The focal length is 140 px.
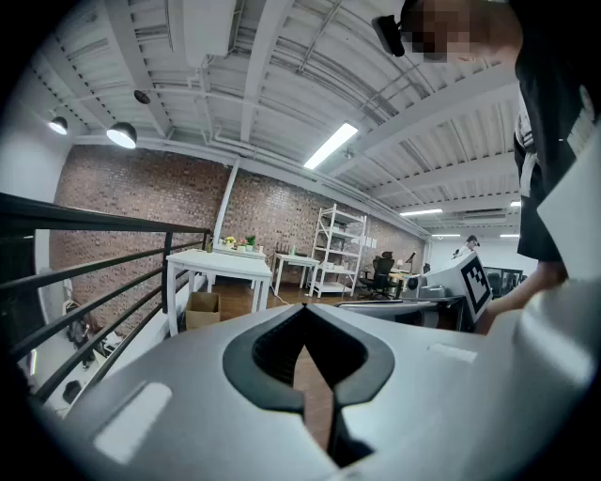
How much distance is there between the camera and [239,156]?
2584mm

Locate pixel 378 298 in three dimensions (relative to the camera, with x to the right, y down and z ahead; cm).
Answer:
(181.8, 143.7, 297.7)

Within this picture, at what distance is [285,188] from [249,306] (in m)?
2.443

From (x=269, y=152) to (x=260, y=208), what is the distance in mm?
1104

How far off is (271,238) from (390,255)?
2.679 meters

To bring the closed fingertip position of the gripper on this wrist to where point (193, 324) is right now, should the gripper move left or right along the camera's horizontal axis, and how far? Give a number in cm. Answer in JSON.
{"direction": "left", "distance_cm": 90.8}

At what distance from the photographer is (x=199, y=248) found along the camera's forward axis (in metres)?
2.322

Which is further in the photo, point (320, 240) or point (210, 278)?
point (320, 240)

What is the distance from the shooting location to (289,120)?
1923mm

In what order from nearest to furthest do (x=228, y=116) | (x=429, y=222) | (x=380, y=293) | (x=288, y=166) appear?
(x=228, y=116), (x=288, y=166), (x=380, y=293), (x=429, y=222)

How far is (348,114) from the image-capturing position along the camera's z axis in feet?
5.216

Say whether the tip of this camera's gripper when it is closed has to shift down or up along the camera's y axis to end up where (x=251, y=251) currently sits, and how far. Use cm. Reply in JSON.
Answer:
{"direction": "down", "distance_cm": 16.1}

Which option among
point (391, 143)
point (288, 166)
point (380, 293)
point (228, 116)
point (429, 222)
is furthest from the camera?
point (429, 222)

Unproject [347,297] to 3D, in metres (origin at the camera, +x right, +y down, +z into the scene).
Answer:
(1.047, 1.365, 3.022)

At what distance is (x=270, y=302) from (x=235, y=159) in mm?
2813

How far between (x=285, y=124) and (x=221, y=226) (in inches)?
84.56

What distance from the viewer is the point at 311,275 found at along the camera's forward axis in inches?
129.93

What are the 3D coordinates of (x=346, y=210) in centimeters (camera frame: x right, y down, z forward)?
(120.9, -73.9, 377.4)

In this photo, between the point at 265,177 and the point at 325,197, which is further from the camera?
the point at 325,197

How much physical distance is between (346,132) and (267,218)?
212.0cm

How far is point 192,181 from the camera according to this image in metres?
2.256

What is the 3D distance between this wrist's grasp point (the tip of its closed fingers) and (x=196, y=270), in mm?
1096

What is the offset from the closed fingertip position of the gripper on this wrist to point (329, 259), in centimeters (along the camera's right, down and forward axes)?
(67.9, 50.7, 342.7)

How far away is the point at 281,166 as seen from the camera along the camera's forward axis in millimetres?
2967

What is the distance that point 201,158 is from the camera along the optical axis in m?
2.291

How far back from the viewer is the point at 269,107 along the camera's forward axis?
5.383ft

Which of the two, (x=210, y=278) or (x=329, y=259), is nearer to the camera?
(x=210, y=278)
